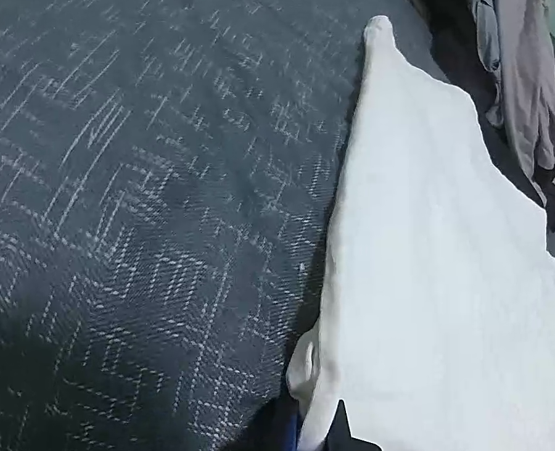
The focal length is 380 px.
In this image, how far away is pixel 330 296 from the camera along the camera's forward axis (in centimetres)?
13.9

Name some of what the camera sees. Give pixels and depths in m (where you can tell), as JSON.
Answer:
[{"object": "bed", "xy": [60, 195], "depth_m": 0.098}, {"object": "white garment", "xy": [443, 281]}]

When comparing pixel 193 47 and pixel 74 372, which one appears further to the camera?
pixel 193 47

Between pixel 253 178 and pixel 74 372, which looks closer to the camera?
pixel 74 372

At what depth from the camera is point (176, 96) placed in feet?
0.456

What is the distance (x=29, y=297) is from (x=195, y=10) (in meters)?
0.152

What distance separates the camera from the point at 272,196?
0.150m

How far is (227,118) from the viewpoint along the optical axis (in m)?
0.151

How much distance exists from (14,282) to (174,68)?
0.102 metres

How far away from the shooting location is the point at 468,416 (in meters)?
0.172

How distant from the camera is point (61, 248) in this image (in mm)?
93

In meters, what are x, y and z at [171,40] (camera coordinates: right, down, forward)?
(-0.047, -0.083, 0.149)

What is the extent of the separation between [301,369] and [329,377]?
0.012m

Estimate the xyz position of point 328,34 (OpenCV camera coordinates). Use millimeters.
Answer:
(33, -139, 247)

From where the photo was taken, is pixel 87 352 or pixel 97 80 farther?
pixel 97 80

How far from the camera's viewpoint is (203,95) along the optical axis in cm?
14.8

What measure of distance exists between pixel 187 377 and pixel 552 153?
69.4 cm

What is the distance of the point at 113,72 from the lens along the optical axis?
0.124 m
